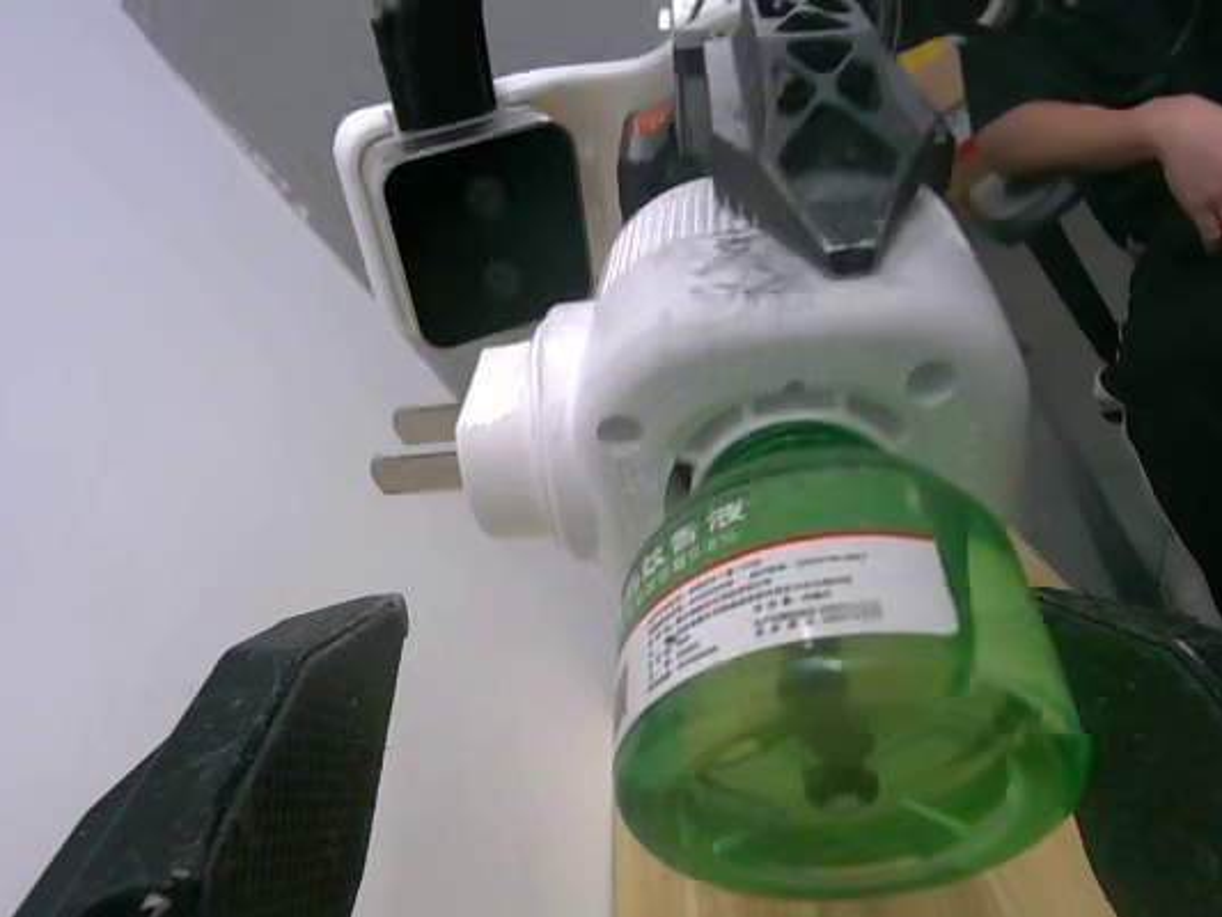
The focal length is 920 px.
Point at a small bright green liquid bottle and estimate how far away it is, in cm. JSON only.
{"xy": [847, 720], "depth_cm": 7.3}
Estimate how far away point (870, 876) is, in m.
0.087
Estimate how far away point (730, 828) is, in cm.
8.2
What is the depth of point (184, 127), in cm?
61.6
